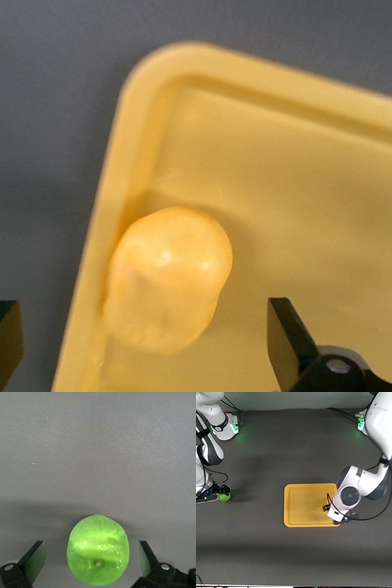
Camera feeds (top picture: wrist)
In image space, the end effector points at the orange-yellow tray located at (x=343, y=183) after moving up.
The horizontal and vertical correction to target the yellow potato located at (x=170, y=276) is 9 mm right and 5 mm up.
The left/right displacement of the orange-yellow tray located at (x=343, y=183) relative to the tool tip is 107 mm right.
The remaining forward travel before the fingers are even with the orange-yellow tray located at (x=343, y=183) is 79 mm.
